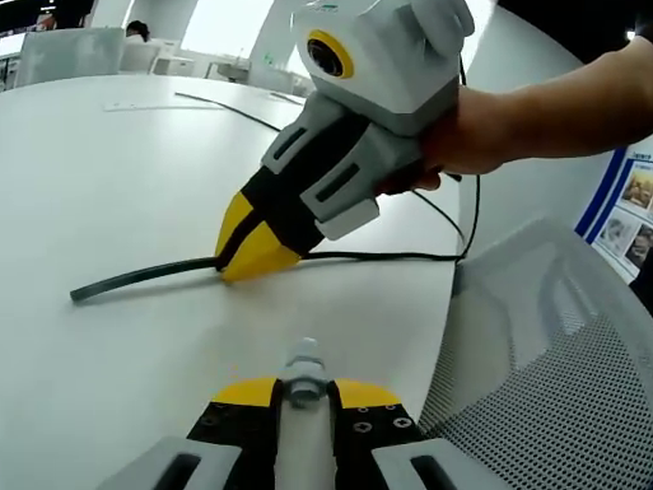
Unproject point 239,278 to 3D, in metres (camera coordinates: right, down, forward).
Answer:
(-0.052, 0.020, 0.155)

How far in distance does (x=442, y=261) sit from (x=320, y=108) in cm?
27.4

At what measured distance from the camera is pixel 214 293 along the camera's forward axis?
0.486ft

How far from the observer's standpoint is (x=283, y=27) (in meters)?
2.508

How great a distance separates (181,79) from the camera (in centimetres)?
81.6

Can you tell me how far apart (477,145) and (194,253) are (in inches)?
7.64

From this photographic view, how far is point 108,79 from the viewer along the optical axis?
0.530m

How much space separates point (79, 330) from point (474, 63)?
2900mm

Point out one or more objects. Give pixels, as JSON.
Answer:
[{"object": "cable gland", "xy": [302, 368]}]

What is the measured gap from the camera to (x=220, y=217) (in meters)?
0.211

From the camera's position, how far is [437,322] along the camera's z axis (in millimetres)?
226

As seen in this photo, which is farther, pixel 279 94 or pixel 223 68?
pixel 223 68

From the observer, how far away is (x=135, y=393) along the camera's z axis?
81 mm

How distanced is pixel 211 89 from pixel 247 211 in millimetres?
877

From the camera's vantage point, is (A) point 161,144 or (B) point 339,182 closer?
(B) point 339,182

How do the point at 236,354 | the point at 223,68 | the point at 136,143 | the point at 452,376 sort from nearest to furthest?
the point at 236,354 → the point at 452,376 → the point at 136,143 → the point at 223,68

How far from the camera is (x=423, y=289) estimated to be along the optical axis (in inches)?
10.30

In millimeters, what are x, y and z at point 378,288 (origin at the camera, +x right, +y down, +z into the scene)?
(45, 37, 227)
